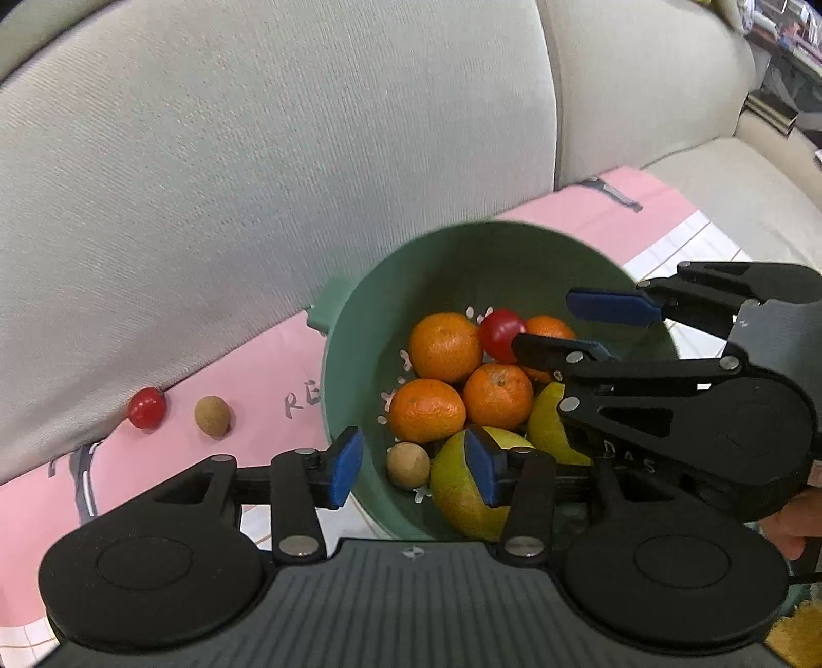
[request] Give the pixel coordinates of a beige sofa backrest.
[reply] (257, 154)
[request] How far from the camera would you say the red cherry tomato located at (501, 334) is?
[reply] 22 centimetres
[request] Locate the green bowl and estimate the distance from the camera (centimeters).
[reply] (360, 329), 20 centimetres
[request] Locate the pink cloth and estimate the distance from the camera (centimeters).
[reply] (247, 381), 26 centimetres
